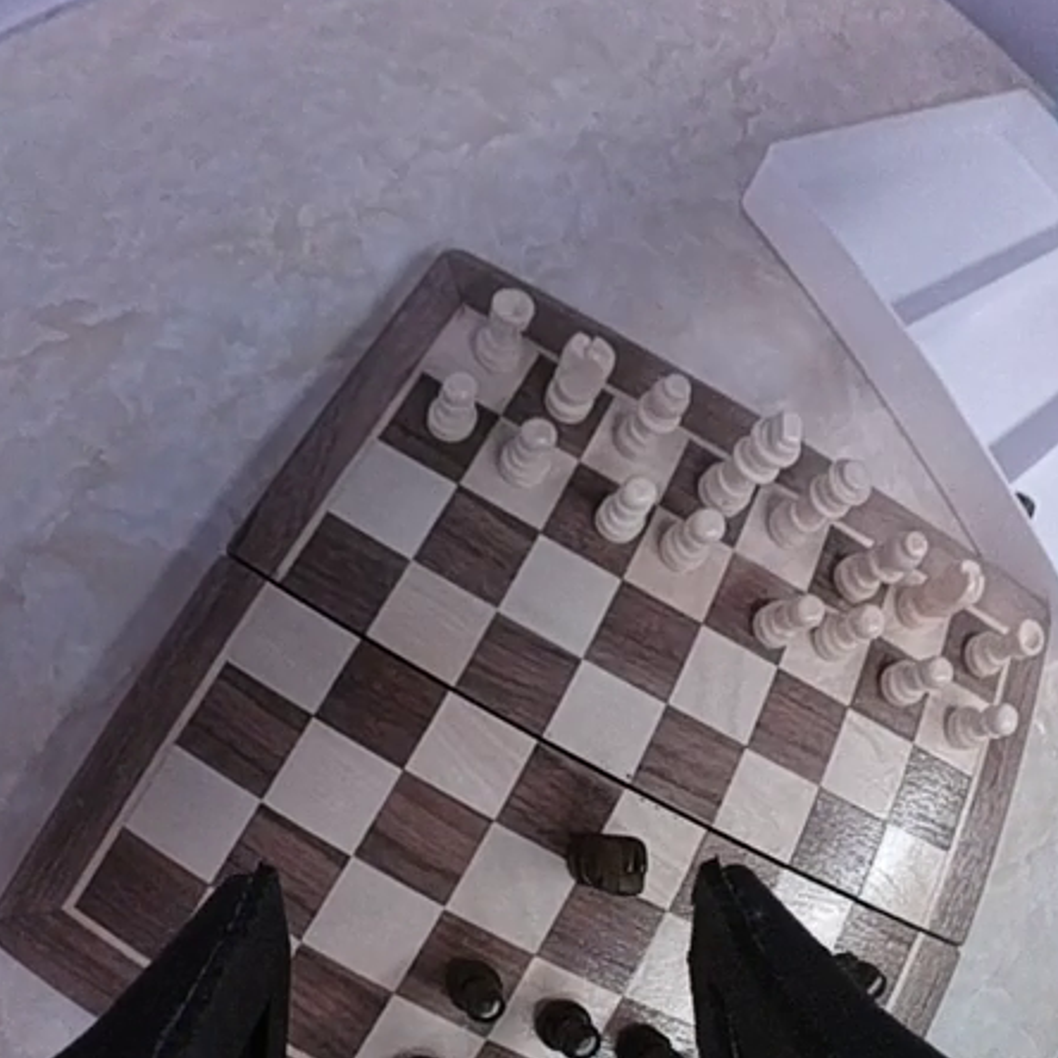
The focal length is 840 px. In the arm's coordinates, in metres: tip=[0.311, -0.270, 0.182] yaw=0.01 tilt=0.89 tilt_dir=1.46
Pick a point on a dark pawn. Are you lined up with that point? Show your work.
Dark pawn: pixel (477, 992)
Going straight down, the gripper lands at: (411, 879)
Offset right in the image ≈ 0.018 m
Offset up in the image ≈ -0.034 m
Image right, in the arm's axes = (cos(yaw), sin(yaw)) = (cos(0.01), sin(0.01)) = (1.000, 0.010)
Image up, in the arm's axes = (-sin(yaw), cos(yaw)) = (-0.010, 1.000)
Move = offset right · image right + offset up · image up = 0.018 · (1.000, 0.010) + (-0.034) · (-0.010, 1.000) = (0.018, -0.034) m
Goal = tip + move = (0.311, -0.270) + (0.018, -0.034) = (0.329, -0.304) m
Distance to move = √(0.018² + (-0.034)²) = 0.038 m
Lined up (within 0.02 m)? 0.038 ≥ 0.02, so no
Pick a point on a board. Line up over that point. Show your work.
Board: pixel (625, 661)
Going straight down, the gripper lands at: (411, 879)
Offset right in the image ≈ 0.067 m
Offset up in the image ≈ 0.065 m
Image right, in the arm's axes = (cos(yaw), sin(yaw)) = (cos(0.01), sin(0.01)) = (1.000, 0.010)
Image up, in the arm's axes = (-sin(yaw), cos(yaw)) = (-0.010, 1.000)
Move = offset right · image right + offset up · image up = 0.067 · (1.000, 0.010) + 0.065 · (-0.010, 1.000) = (0.066, 0.066) m
Goal = tip + move = (0.311, -0.270) + (0.066, 0.066) = (0.377, -0.204) m
Distance to move = √(0.066² + 0.066²) = 0.093 m
Already lined up (within 0.02 m)? 0.093 ≥ 0.02, so no
